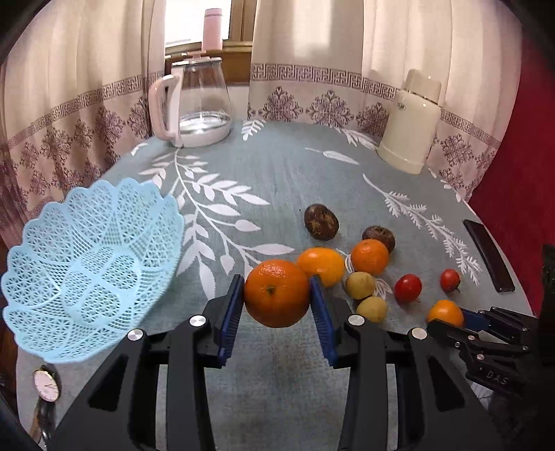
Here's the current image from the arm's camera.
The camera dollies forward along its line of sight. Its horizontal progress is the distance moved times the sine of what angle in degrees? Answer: 46
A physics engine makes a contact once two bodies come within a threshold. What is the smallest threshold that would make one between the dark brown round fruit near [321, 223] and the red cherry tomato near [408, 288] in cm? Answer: 8.6
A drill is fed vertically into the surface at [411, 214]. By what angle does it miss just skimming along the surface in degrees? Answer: 90
